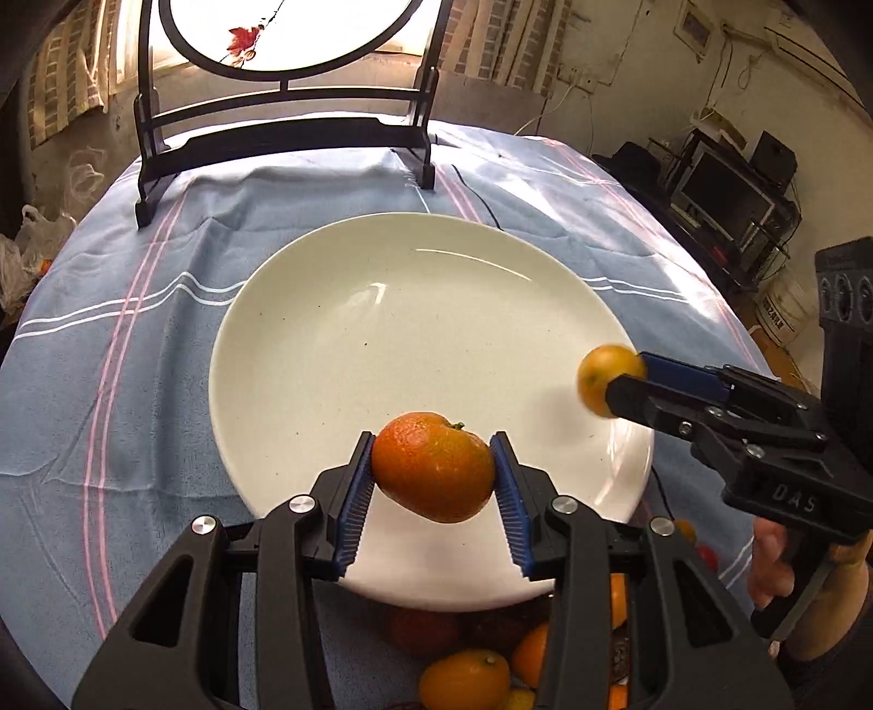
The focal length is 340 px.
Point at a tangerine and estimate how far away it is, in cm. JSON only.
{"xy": [433, 465], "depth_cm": 9.5}
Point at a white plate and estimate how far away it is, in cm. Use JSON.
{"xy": [305, 350], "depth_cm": 18.6}
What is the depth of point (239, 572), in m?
0.062
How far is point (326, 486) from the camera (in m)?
0.087
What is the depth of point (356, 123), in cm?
33.1
